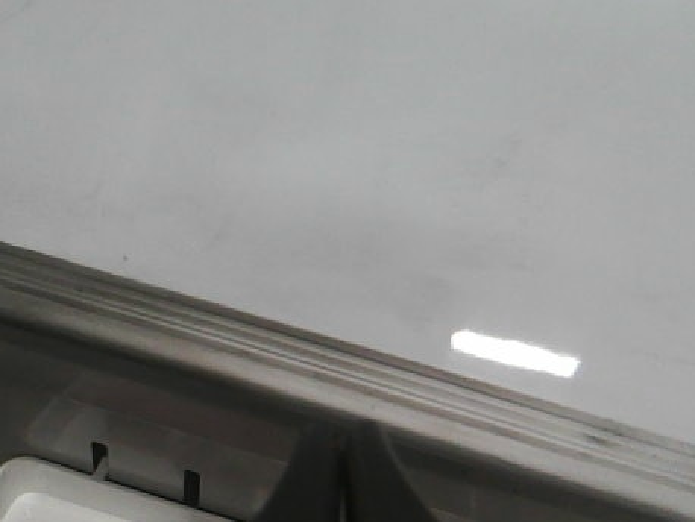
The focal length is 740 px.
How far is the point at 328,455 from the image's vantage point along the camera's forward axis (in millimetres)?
99

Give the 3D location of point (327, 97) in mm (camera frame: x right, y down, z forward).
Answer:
(-5, -43, 198)

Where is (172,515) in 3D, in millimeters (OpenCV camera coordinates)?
(-74, 107, 312)

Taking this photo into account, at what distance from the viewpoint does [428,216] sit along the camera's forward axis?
0.19 meters

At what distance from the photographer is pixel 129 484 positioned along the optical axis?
1.039 ft

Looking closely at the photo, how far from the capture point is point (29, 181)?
205mm

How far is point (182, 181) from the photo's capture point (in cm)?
20.1

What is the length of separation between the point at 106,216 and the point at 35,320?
0.109 feet

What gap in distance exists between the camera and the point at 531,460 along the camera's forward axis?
0.19m

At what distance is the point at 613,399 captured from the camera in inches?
7.41

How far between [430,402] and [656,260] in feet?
0.22

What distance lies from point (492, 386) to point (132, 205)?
10.7 cm

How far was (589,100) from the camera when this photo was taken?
0.19 meters

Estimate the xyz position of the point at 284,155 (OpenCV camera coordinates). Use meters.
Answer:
(-0.017, -0.028, 0.199)

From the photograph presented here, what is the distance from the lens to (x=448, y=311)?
0.633 ft

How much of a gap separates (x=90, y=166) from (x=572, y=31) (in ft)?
0.43

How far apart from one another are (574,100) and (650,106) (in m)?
0.02

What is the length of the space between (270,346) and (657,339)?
0.322 ft
